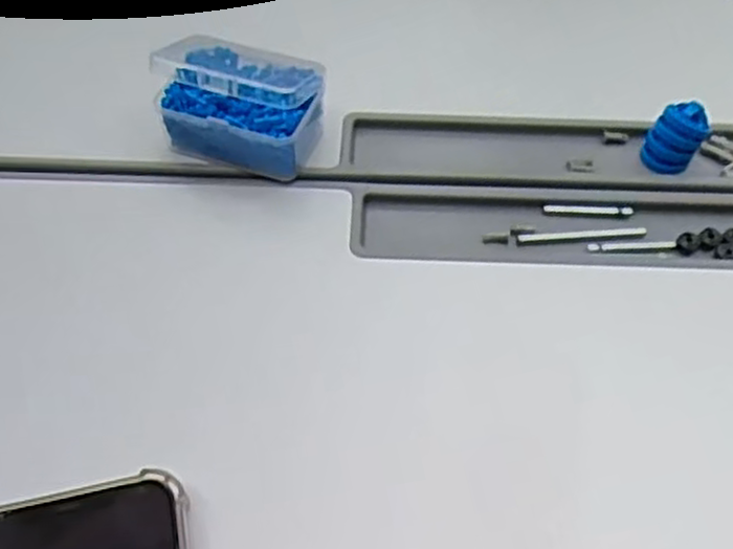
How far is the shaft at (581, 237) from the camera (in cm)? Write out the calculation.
Opposite edges: (516, 240), (646, 232)
Physical size ≈ 6.2 cm
Size in pixels = √((646 − 516)² + (240 − 232)²) = 130 px
Focal length ≈ 770 px
Depth = focal length × physical size ÷ size in pixels = 770 × 6.2 ÷ 130 = 36.7 cm
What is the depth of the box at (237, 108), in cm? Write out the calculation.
Opposite edges: (150, 69), (322, 110)
Physical size ≈ 8.7 cm
Size in pixels = √((322 − 150)² + (110 − 69)²) = 177 px
Depth = focal length × physical size ÷ size in pixels = 770 × 8.7 ÷ 177 = 37.8 cm
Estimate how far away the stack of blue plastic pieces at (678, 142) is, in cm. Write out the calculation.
Opposite edges: (699, 102), (652, 172)
Physical size ≈ 4.2 cm
Size in pixels = √((699 − 652)² + (172 − 102)²) = 84 px
Depth = focal length × physical size ÷ size in pixels = 770 × 4.2 ÷ 84 = 38.5 cm
